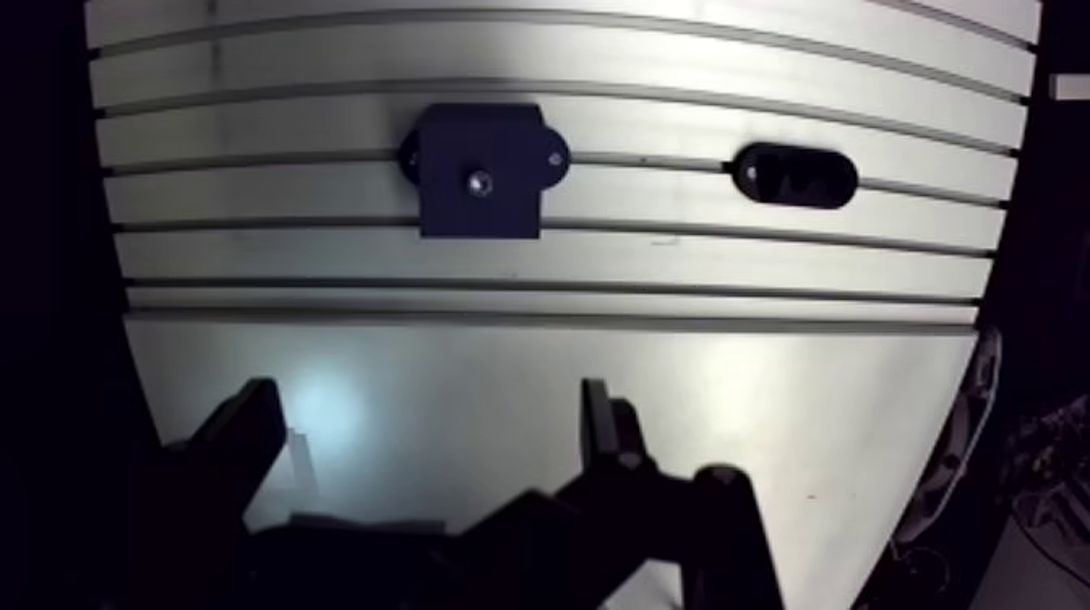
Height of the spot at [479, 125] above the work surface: 6.9 cm
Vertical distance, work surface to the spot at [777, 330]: 0.0 cm
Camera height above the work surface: 43.4 cm
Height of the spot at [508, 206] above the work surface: 6.8 cm
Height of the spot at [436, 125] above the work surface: 6.9 cm
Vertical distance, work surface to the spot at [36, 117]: 2.8 cm
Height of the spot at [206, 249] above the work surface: 0.0 cm
